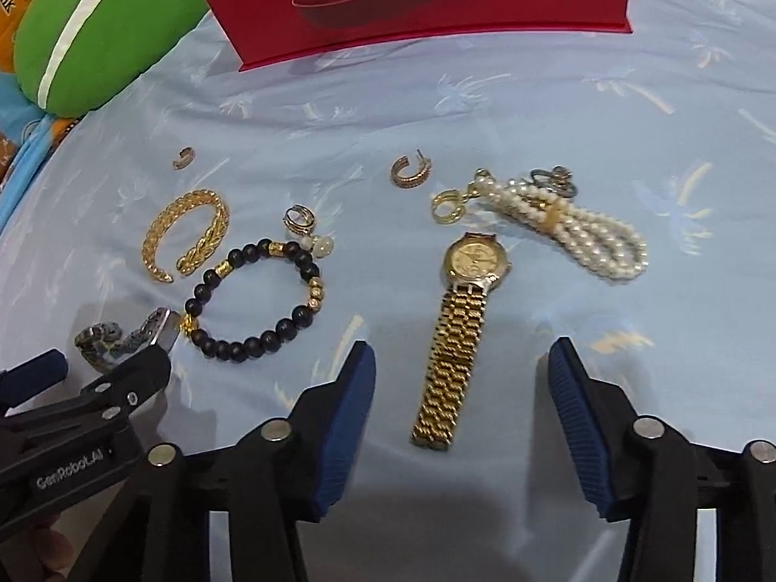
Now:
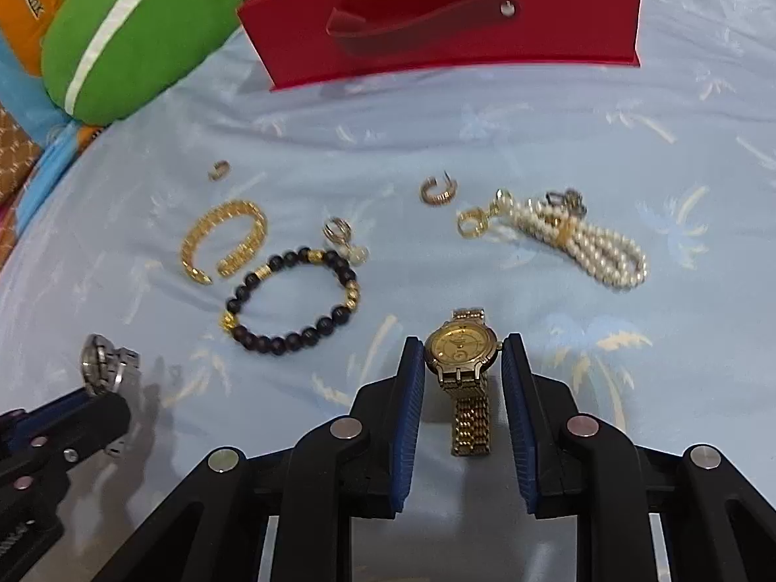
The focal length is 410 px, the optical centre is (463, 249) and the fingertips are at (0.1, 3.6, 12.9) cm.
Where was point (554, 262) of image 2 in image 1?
[541, 251]
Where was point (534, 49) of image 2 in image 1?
[517, 16]
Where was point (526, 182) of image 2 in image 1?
[508, 160]
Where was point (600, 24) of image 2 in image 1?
out of view
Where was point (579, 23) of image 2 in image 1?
out of view
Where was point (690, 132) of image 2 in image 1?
[689, 103]
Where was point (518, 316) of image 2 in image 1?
[499, 314]
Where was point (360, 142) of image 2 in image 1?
[328, 120]
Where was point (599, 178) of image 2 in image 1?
[590, 154]
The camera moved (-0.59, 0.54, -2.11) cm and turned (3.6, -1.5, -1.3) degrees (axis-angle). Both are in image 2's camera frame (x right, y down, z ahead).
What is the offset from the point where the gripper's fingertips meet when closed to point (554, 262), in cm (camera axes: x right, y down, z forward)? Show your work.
Match in image 1: (541, 251)
Lens distortion: small
Without the rotation = (541, 251) rotated by (-3.6, 1.5, 1.3) degrees = (552, 279)
Shift in y = 279 - 262 = 17 px
Pixels from centre = 279 - 249 = 30 px
Depth = (focal length · move down - pixels from centre · move ahead) / shift = (410 · 0.54 - 30 · (-2.11)) / 17 = (221.4 - (-63.3)) / 17 = 284.7 / 17 = 16.7 cm
Right of the camera = (x - centre x) · depth / focal length = (554 - 463) · 16.7 / 410 = 3.7 cm
Down from the camera = (y - centre y) · depth / focal length = (262 - 249) · 16.7 / 410 = 0.5 cm
From the fingertips = (right, down, depth) - fingertips = (3.7, 0.5, 16.7) - (0.1, 3.6, 12.9) = (3.6, -3.1, 3.8) cm
Between the fingers? no
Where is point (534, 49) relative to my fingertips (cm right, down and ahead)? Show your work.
Match in image 1: (517, 16)
Lens distortion: too large to triangulate
Depth by eye ≈ 27.9 cm
Right of the camera ≈ 5.3 cm
Down from the camera ≈ -15.1 cm
From the fingertips = (right, down, depth) - fingertips = (5.3, -15.1, 27.9) - (0.1, 3.6, 12.9) = (5.2, -18.7, 15.0) cm
Between the fingers? no
